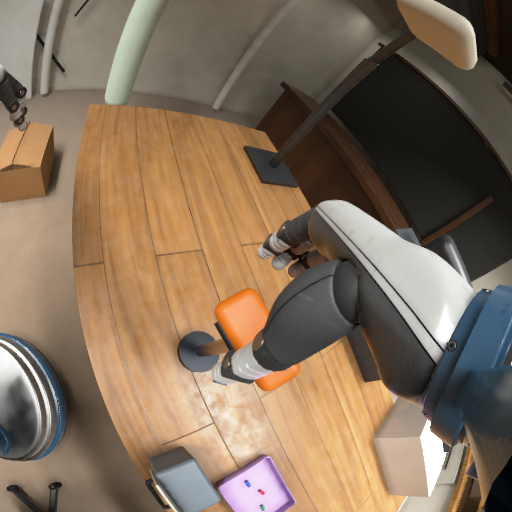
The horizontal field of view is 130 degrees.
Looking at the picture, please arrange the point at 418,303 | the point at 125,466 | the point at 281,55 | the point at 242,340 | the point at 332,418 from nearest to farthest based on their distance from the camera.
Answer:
the point at 418,303, the point at 242,340, the point at 332,418, the point at 125,466, the point at 281,55

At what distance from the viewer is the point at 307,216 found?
181 millimetres

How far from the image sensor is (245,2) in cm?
129.0

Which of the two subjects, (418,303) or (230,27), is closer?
(418,303)

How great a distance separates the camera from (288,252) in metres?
0.272

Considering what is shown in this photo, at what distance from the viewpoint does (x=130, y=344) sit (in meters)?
0.416

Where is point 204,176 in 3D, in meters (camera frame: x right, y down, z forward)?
(-0.189, -0.292, 0.778)

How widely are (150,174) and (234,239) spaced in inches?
14.02

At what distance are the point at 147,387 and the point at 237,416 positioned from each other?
23.1 centimetres

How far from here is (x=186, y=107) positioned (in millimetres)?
2271

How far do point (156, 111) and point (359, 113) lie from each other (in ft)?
8.639

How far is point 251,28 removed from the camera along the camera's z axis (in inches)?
64.84

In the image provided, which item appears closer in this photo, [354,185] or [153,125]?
[153,125]

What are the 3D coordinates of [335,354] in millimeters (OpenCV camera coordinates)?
(289, 358, 731)

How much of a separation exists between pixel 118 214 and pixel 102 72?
8.135 feet

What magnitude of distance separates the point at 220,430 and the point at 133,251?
494 millimetres

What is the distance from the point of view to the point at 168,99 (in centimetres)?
216.9

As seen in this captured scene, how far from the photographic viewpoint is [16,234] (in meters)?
0.796

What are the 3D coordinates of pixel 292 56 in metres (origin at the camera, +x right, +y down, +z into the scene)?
(0.492, -2.689, 2.167)

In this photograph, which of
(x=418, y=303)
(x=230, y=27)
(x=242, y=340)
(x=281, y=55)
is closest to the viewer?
(x=418, y=303)

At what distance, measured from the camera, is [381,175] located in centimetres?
255.3

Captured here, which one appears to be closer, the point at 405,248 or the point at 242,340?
the point at 405,248

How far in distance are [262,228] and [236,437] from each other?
0.676 m
